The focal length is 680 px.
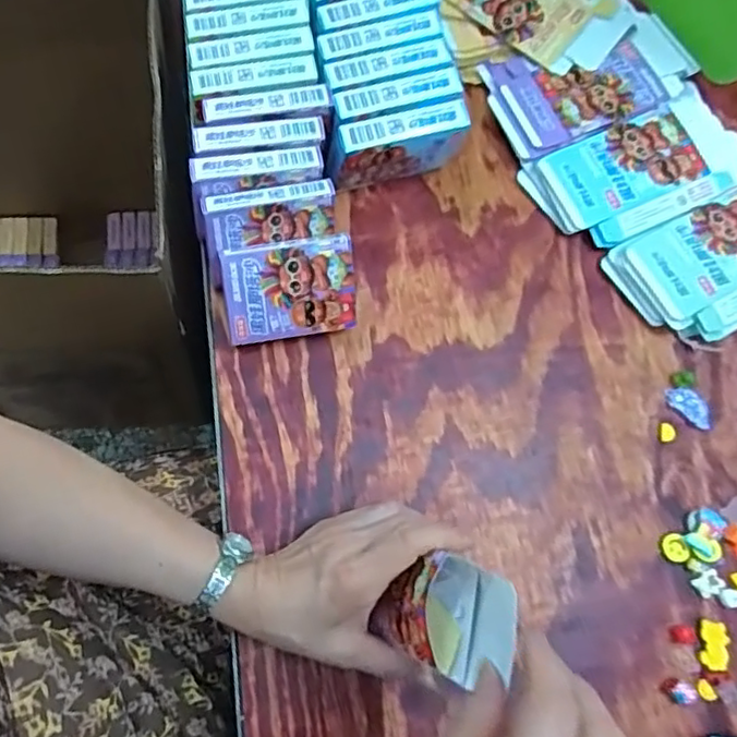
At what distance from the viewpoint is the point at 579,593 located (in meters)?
0.498

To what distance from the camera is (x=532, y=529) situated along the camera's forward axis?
50.1 centimetres

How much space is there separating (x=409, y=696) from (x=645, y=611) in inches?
6.73

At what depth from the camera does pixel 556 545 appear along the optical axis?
50.1cm

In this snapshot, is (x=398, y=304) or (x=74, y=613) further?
(x=398, y=304)

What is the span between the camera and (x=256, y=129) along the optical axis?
0.473 m

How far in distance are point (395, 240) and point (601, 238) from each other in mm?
153

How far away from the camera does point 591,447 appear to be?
527mm

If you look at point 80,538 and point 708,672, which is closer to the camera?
point 80,538

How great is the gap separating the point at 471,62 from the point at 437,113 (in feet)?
0.379

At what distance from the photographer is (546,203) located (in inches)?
22.40

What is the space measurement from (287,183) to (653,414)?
1.024ft

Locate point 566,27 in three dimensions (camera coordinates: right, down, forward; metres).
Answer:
(0.148, -0.272, 0.594)

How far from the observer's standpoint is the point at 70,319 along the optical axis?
561 mm

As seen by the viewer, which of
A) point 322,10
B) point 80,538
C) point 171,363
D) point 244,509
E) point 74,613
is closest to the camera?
point 80,538

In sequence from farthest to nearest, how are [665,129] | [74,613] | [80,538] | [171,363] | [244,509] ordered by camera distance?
[171,363], [665,129], [244,509], [74,613], [80,538]

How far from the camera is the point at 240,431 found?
1.566ft

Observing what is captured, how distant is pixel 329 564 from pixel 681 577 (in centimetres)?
25.9

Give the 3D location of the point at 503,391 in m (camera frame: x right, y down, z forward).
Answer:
(0.090, 0.018, 0.523)

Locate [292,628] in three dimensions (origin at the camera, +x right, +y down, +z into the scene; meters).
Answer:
(-0.048, 0.153, 0.393)

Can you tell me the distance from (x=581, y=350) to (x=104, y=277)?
0.357 meters

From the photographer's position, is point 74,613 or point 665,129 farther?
point 665,129

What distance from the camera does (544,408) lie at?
0.527 m
